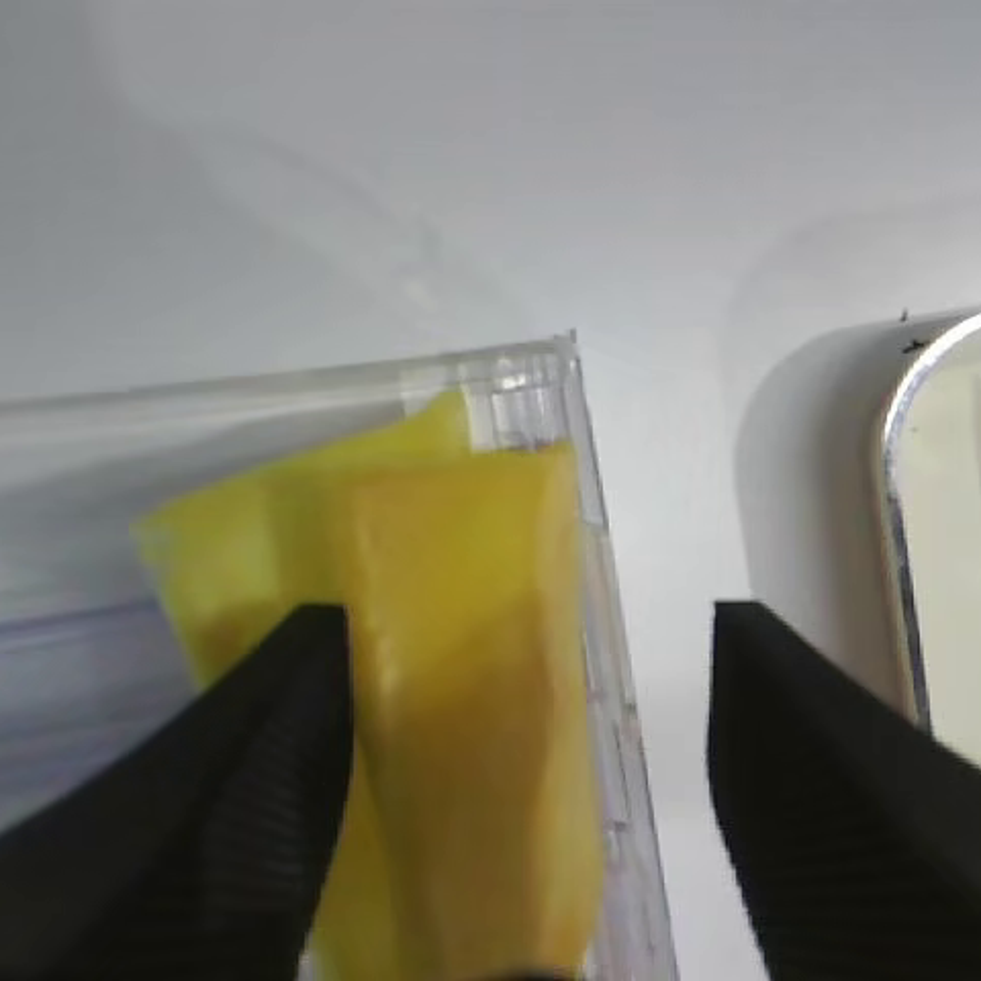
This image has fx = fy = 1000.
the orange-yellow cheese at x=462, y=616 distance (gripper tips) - 12 mm.
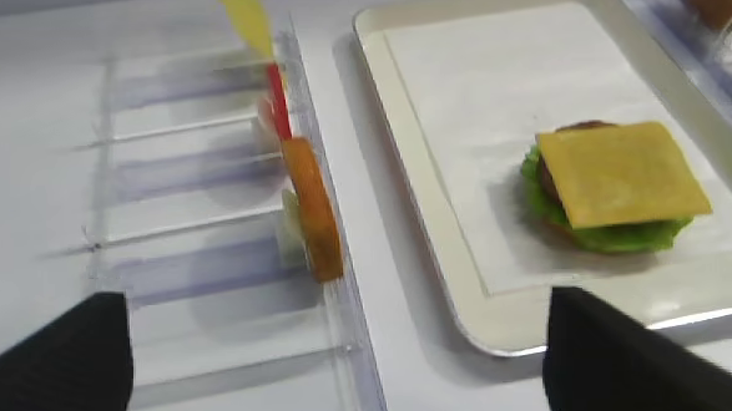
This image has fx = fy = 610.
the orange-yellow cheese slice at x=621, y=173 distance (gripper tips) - 352 mm.
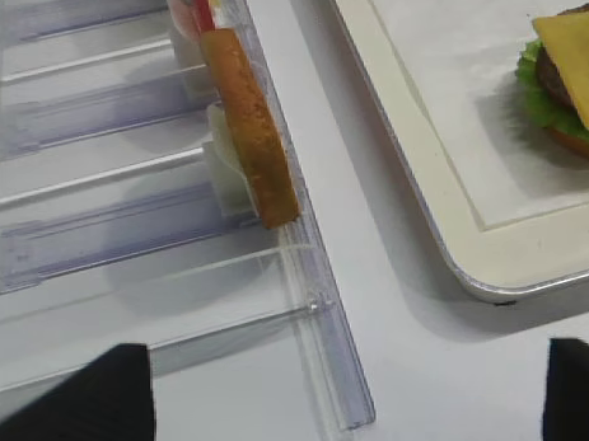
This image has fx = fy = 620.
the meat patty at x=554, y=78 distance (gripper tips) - 276 mm.
